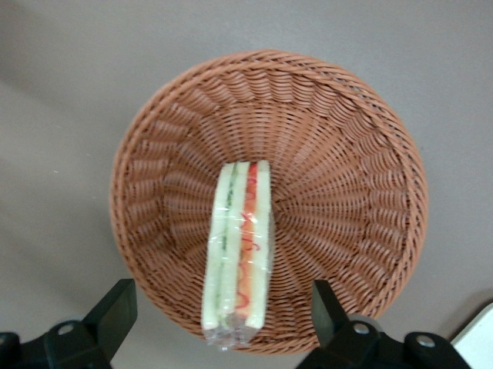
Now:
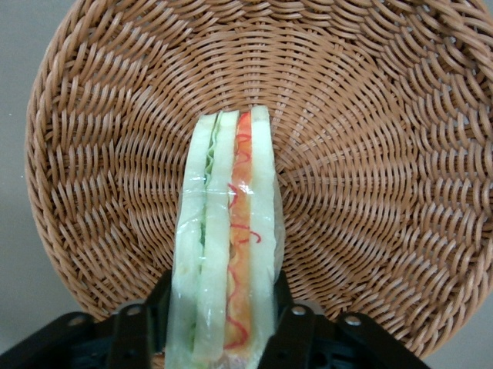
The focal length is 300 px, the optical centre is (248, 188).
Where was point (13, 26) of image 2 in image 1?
[97, 97]
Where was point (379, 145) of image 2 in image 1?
[342, 185]
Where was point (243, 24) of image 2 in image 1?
[253, 103]
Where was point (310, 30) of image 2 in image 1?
[297, 109]
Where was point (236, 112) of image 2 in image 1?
[248, 163]
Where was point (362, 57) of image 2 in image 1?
[331, 127]
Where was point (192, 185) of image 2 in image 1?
[219, 213]
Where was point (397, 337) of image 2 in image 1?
[350, 312]
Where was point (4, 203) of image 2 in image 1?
[80, 215]
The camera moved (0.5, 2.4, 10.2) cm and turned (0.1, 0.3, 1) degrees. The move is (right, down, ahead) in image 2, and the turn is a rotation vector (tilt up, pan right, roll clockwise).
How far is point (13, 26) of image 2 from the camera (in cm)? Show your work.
Same point in image 1: (97, 97)
Lens distortion: small
Corrected for the turn = (97, 97) rotated by (-0.1, -0.3, -1) degrees = (94, 100)
Parallax in x = 94 − 13 = 81 px
Pixels from centre = 94 − 248 = -154 px
Depth = (focal length × move right − pixels from centre × move ahead) ÷ parallax = (300 × 0.5 − (-154) × 10.2) ÷ 81 = (150 − (-1570.8)) ÷ 81 = 1720.8 ÷ 81 = 21.2 cm
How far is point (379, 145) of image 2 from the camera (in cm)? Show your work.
Same point in image 1: (342, 185)
Lens distortion: small
Corrected for the turn = (342, 185) rotated by (-0.1, -0.3, -1) degrees = (340, 184)
Parallax in x = 340 − 379 = -39 px
Pixels from centre = 340 − 248 = 92 px
Depth = (focal length × move right − pixels from centre × move ahead) ÷ parallax = (300 × 0.5 − 92 × 10.2) ÷ (-39) = (150 − 938.4) ÷ (-39) = -788.4 ÷ (-39) = 20.2 cm
